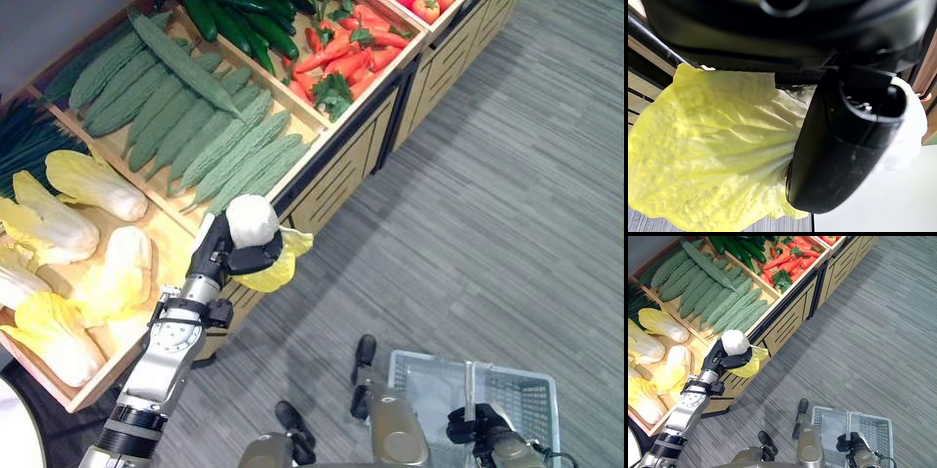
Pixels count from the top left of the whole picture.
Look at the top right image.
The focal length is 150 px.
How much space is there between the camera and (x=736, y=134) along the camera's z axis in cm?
9.1

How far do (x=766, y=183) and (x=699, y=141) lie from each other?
0.169 feet

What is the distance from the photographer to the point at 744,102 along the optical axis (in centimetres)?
9.0

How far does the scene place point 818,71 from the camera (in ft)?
0.25

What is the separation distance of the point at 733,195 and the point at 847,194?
0.244 feet

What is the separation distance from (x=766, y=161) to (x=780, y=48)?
71 mm

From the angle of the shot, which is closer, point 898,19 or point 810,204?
point 898,19

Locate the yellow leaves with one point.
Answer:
[710,145]

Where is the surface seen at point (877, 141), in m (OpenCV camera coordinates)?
(0.030, 0.007, 0.051)

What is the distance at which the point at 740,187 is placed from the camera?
0.10m

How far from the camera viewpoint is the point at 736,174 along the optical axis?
96mm

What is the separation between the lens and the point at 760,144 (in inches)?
3.66

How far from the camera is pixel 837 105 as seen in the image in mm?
50

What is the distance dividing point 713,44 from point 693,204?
0.337 ft

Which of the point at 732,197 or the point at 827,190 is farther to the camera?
the point at 732,197

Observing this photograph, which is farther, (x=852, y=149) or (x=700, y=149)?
(x=700, y=149)

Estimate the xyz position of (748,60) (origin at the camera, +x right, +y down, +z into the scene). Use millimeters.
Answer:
(-15, -22, 54)

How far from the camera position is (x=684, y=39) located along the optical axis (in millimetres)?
46
